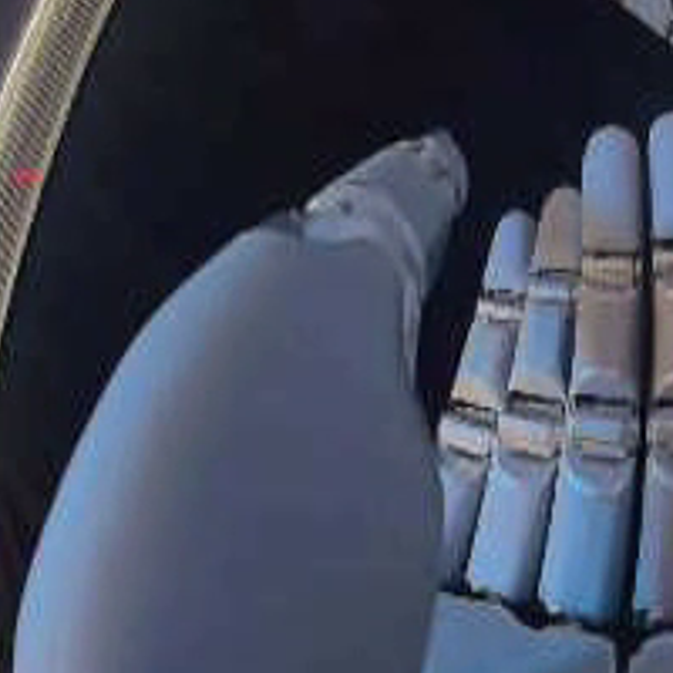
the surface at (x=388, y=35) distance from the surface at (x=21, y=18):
111 centimeters.
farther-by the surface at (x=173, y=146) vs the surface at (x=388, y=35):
15 centimeters.
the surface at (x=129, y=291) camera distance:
85 centimeters.
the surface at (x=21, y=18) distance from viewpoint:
106 centimeters.
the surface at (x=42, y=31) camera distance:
107 centimeters.
